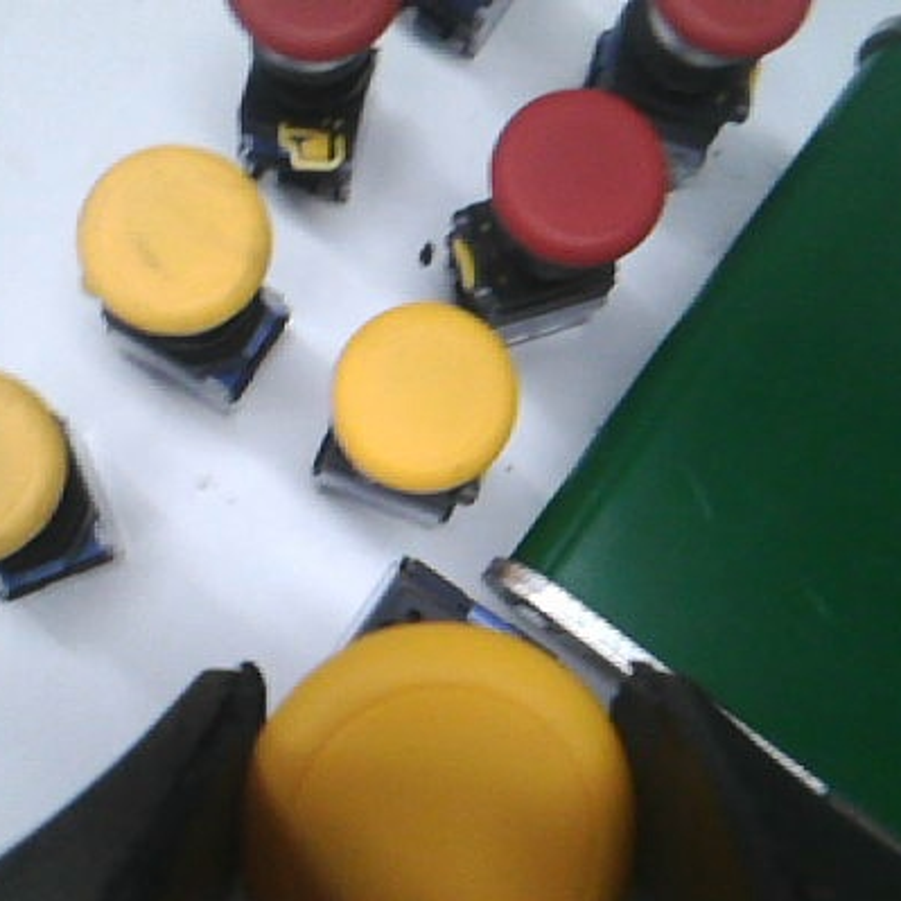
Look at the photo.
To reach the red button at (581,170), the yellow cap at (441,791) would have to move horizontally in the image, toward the right.
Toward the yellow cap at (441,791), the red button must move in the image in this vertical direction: down.
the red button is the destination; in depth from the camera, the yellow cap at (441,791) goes farther
